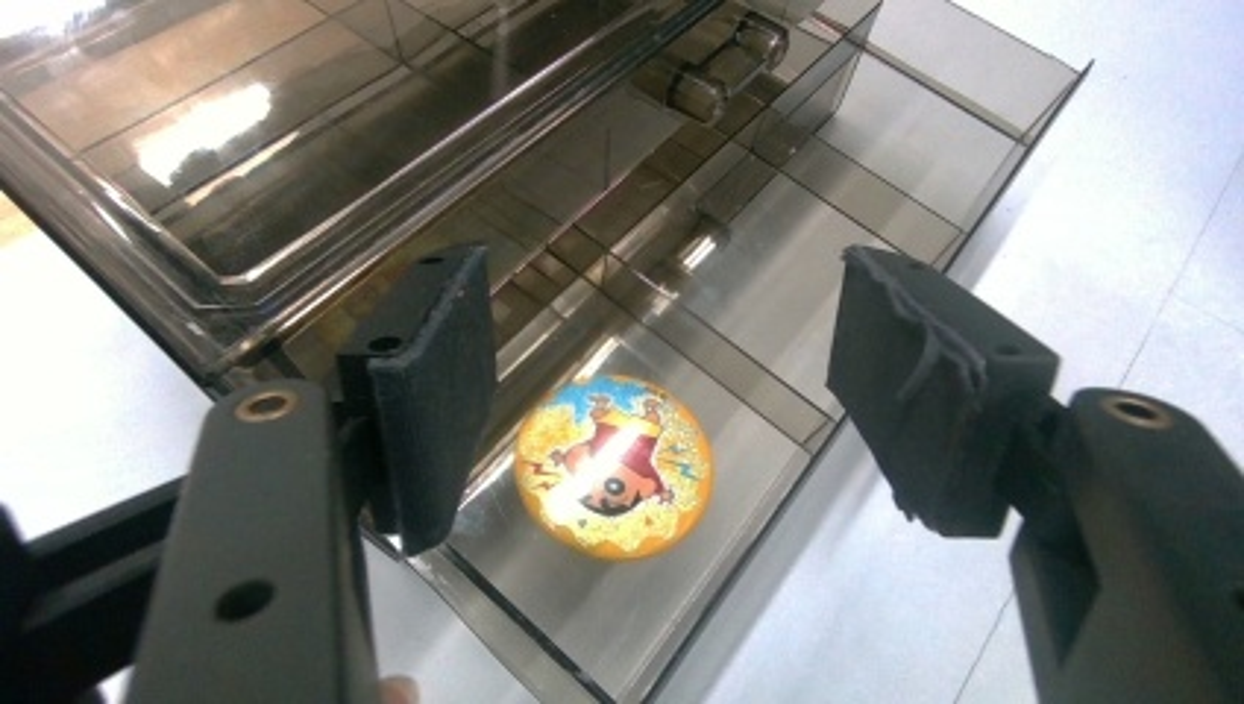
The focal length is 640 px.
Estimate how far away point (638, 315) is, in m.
0.21
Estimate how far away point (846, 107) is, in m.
0.27
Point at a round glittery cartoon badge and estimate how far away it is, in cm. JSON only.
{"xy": [614, 456], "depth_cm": 13.7}
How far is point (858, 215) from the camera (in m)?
0.24
